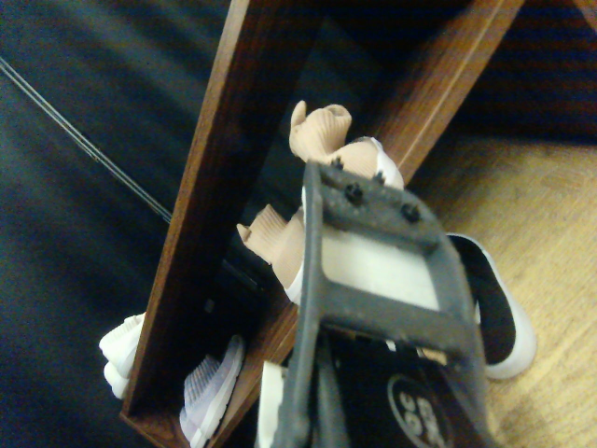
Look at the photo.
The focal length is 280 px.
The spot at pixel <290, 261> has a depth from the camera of 222 mm.
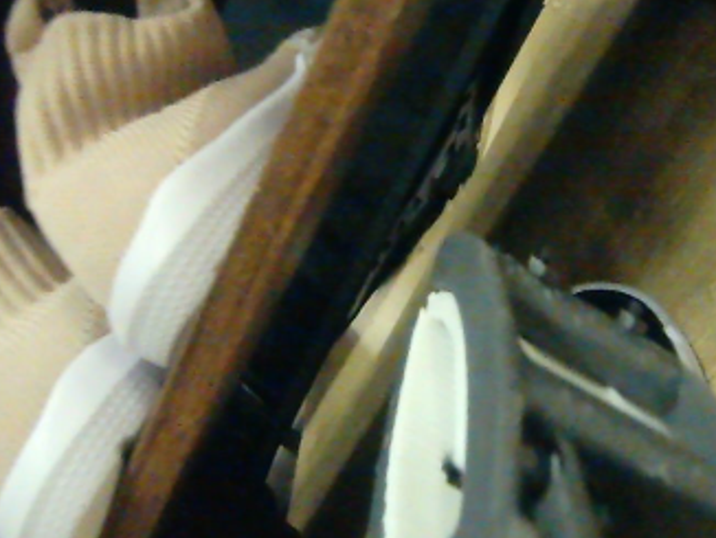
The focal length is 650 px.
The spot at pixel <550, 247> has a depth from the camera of 292 mm.
